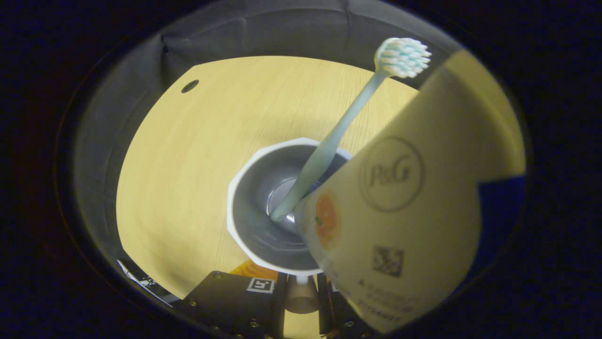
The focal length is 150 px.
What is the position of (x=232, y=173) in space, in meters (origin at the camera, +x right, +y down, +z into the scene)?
(-0.085, -0.001, 0.170)

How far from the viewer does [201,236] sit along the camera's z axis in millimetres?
148

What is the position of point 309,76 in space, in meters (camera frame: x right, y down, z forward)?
(0.014, -0.198, 0.216)

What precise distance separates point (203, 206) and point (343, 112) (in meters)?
0.24

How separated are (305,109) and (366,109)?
0.306 ft

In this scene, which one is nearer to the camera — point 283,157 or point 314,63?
point 283,157

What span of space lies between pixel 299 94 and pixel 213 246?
27.3 centimetres

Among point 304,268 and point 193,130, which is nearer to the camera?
point 304,268

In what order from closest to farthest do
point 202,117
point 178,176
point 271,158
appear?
point 271,158 → point 178,176 → point 202,117

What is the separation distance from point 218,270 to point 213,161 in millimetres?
169

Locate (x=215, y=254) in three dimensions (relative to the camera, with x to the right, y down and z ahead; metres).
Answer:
(-0.111, 0.118, 0.143)

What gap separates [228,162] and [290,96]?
14.3 cm

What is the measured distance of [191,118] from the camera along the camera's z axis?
0.625ft

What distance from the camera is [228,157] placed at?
175 millimetres

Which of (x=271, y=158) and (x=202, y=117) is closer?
(x=271, y=158)

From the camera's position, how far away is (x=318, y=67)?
0.738ft

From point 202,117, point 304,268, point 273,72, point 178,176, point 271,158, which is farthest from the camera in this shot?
point 273,72

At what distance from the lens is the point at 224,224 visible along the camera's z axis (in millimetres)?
154

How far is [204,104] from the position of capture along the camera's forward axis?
198 mm

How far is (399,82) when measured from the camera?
0.728ft

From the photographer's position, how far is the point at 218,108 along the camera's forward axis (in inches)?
7.70

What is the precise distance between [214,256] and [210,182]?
11.2 centimetres

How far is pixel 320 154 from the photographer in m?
0.08
